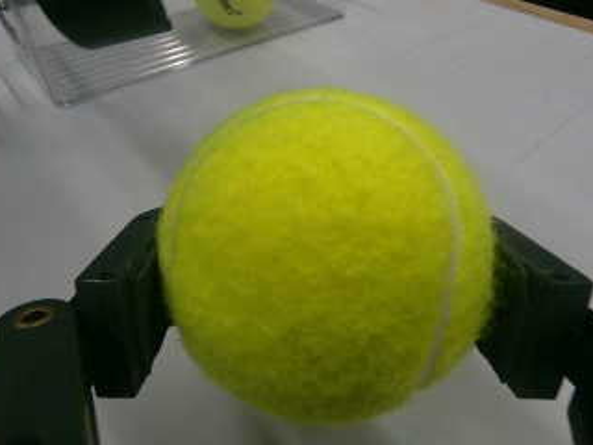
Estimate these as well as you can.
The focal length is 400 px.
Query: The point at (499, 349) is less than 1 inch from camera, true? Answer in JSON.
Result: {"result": false}
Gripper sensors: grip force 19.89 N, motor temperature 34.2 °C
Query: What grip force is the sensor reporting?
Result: 19.89 N
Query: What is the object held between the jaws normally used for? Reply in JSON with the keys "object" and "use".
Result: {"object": "tennis ball", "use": "being hit back and forth with rackets in a game of tennis"}
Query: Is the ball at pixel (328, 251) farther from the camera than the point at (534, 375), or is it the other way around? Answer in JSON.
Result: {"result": "point at (534, 375)"}
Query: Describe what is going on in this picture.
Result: A dark two-fingered gripper is holding a fuzzy tennis ball close to the camera. Behind it, on a pale surface, another tennis ball rests on a clear ribbed tray, part of which is out of view. A dark object also pokes into view near the top left.
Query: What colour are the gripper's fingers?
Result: Black or very dark green.
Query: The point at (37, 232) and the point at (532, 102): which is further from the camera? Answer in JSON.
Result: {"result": "point at (532, 102)"}
